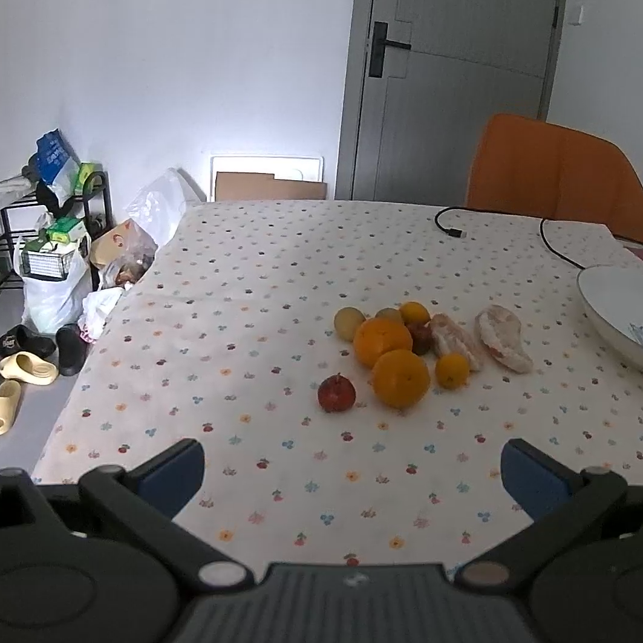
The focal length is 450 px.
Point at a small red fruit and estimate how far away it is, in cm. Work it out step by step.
Pixel: (337, 394)
Edges: (317, 393), (355, 393)
Span in the image = 355 − 317 = 38 px
Real span ≈ 2.5 cm
Depth = focal length × real span / span in the image = 450 × 2.5 / 38 = 29.6 cm
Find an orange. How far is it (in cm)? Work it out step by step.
Pixel: (401, 378)
Edges: (383, 403), (416, 355)
Span in the image = √((416 − 383)² + (403 − 355)²) = 58 px
Real span ≈ 3.8 cm
Depth = focal length × real span / span in the image = 450 × 3.8 / 58 = 29.5 cm
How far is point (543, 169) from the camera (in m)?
0.850
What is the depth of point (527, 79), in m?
1.581
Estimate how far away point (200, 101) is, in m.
1.521
